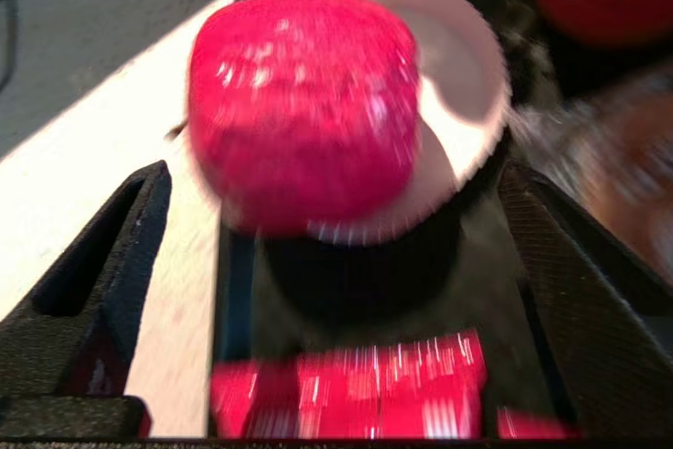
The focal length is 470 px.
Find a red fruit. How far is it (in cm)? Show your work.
Pixel: (305, 127)
Edges: (189, 113), (417, 109)
Apparent size = sqrt((417 - 189)^2 + (113 - 109)^2) = 228 px
Real size ≈ 7.0 cm
Depth = focal length * real size / apparent size = 470 * 7.0 / 228 = 14.4 cm
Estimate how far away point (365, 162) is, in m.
0.14
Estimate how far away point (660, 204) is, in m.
0.13
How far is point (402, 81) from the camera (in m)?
0.14
